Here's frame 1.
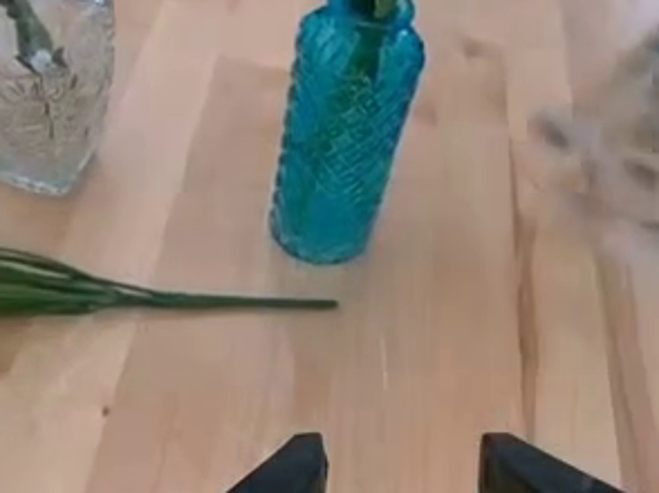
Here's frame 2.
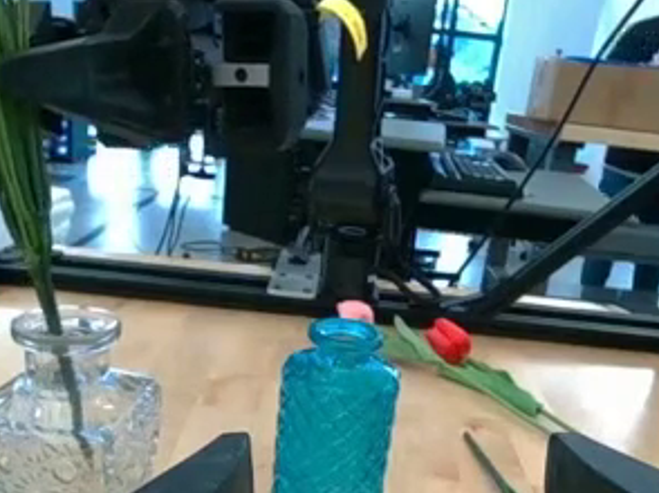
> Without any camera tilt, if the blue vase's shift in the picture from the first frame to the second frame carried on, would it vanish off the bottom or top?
bottom
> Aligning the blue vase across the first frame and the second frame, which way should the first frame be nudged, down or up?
down
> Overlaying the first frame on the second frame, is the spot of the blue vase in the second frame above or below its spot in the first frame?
below
